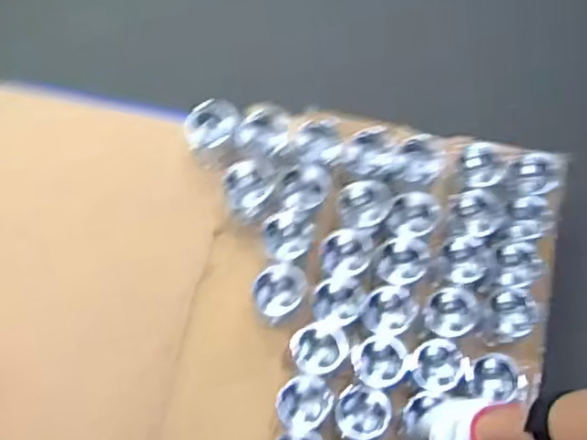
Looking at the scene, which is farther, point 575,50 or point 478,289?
point 575,50

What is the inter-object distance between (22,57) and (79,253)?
0.675 metres

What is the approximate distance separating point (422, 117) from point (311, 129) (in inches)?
34.42

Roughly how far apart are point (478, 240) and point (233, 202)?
0.485 meters

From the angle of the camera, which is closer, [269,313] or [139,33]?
[269,313]

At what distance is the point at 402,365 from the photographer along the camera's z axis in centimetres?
120.7

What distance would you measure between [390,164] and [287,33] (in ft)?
3.405

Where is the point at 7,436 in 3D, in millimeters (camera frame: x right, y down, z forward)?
(-765, 585, 1739)

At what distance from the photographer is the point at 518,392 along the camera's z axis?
120.1cm

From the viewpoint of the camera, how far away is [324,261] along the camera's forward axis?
1.308 metres

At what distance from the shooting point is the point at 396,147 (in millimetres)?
1383

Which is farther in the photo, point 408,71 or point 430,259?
point 408,71

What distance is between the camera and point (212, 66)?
227.9 centimetres

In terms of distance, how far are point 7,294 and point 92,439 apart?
0.469m

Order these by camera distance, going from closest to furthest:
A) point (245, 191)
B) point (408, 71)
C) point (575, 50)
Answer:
point (245, 191)
point (575, 50)
point (408, 71)

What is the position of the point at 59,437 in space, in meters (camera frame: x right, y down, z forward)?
(-0.647, 0.607, 1.801)

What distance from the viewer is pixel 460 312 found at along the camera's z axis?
1.266 m

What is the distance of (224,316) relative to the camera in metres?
1.324

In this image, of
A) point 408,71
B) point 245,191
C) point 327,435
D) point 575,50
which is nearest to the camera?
point 327,435

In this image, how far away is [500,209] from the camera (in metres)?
1.331

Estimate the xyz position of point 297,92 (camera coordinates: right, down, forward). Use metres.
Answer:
(0.014, -0.406, 2.319)

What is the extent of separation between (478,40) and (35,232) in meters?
1.319

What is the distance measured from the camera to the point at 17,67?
2051 mm
